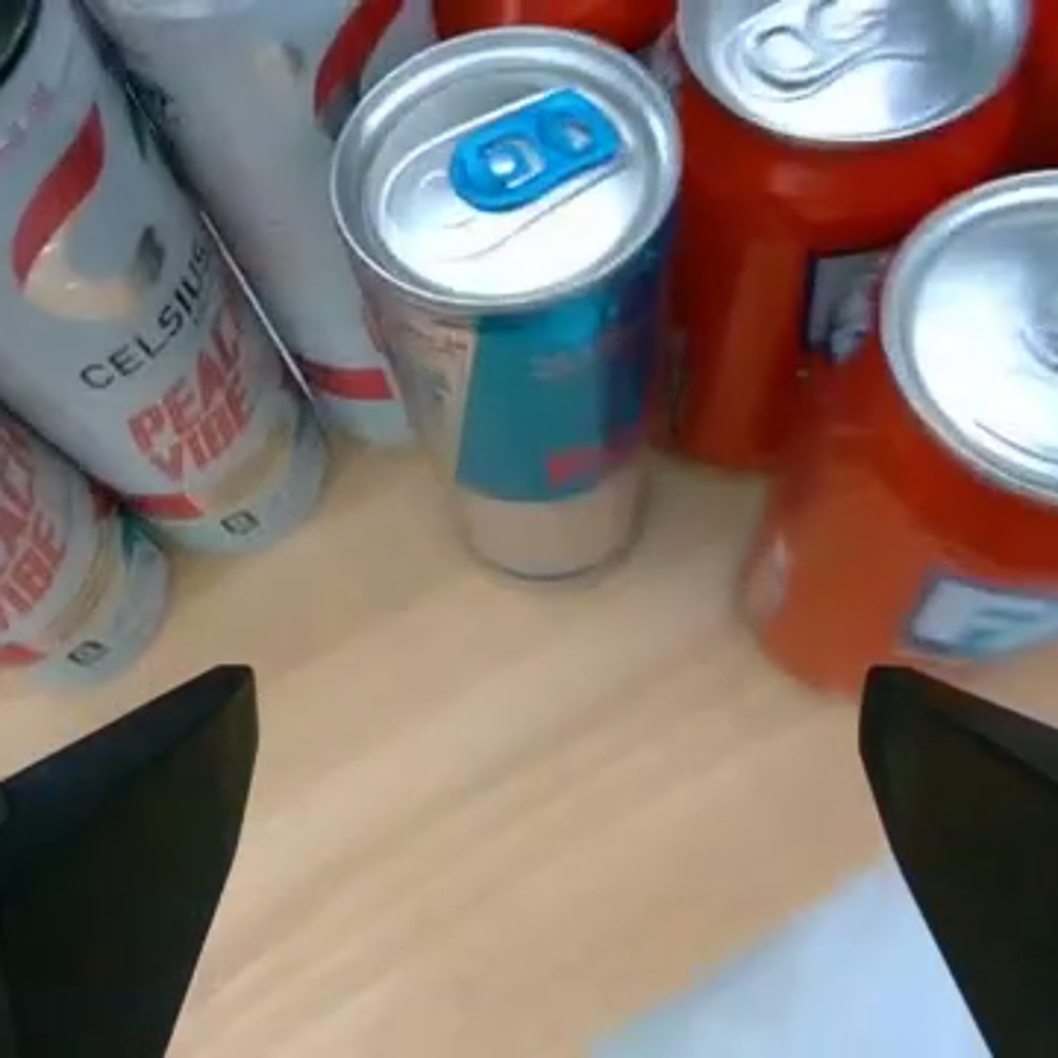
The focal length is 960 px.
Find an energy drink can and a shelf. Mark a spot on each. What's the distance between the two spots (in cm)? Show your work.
Energy drink can: at (527, 280), depth ≈ 13.5 cm
Shelf: at (486, 733), depth ≈ 24.5 cm
Offset in the image plane ≈ 8.7 cm
Depth offset = 24.5 − 13.5 = 11.0 cm
Distance = √(offset in the image plane² + depth offset²) = √(8.7² + 11.0²) = 14.0 cm
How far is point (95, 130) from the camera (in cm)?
14.8
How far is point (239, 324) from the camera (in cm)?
20.7
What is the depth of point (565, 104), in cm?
14.3
